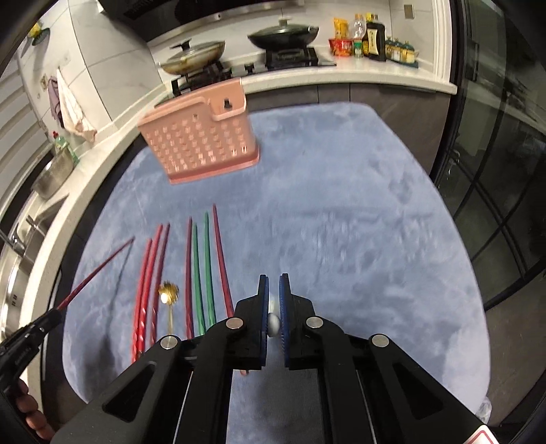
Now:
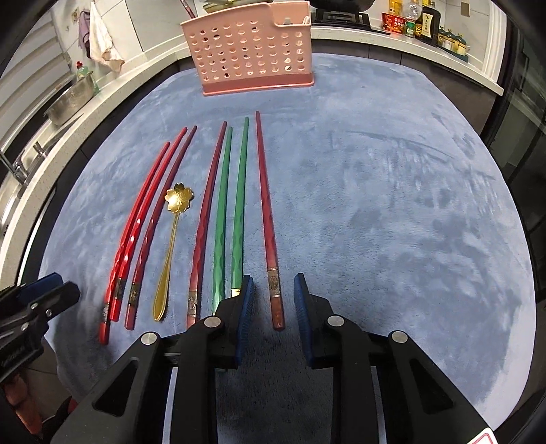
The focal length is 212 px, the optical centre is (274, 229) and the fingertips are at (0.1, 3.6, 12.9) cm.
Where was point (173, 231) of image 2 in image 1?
[170, 317]
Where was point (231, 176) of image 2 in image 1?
[201, 272]
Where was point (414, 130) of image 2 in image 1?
[347, 193]
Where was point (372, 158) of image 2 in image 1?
[304, 239]
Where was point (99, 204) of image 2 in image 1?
[107, 292]
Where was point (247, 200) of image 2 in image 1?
[214, 292]
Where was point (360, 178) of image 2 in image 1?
[292, 263]
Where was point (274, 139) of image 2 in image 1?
[228, 234]
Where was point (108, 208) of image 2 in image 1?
[116, 297]
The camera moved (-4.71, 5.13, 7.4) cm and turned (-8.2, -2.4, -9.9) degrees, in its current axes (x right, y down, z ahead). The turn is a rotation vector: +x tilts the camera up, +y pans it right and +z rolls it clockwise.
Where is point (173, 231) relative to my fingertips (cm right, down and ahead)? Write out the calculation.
In image 1: (170, 317)
Lens distortion: too large to triangulate
Estimated depth ≈ 16.8 cm
Right of the camera ≈ -8.7 cm
Down from the camera ≈ 0.2 cm
Offset = (right, down, depth) - fingertips = (-8.7, 0.2, 16.8) - (0.1, 3.6, 12.9) = (-8.8, -3.4, 3.9) cm
Between the fingers? no
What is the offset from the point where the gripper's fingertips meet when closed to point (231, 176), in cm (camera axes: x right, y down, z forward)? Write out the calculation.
In image 1: (201, 272)
Lens distortion: too large to triangulate
Estimated depth ≈ 18.9 cm
Right of the camera ≈ -4.0 cm
Down from the camera ≈ -4.9 cm
Offset = (right, down, depth) - fingertips = (-4.0, -4.9, 18.9) - (0.1, 3.6, 12.9) = (-4.1, -8.5, 6.0) cm
Between the fingers? no
